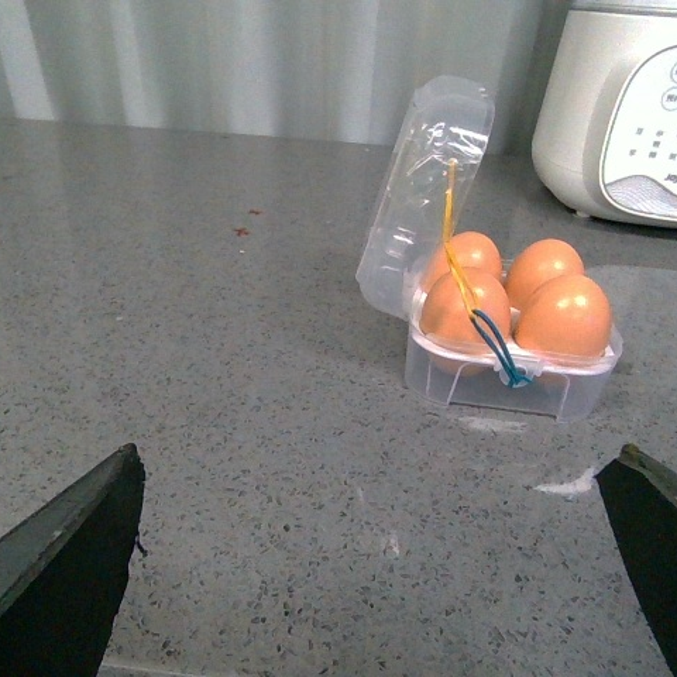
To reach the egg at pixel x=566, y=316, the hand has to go right.
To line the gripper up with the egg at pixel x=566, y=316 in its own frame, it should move 10 centimeters right and 4 centimeters down.
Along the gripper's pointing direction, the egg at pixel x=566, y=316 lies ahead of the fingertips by 15 centimeters.
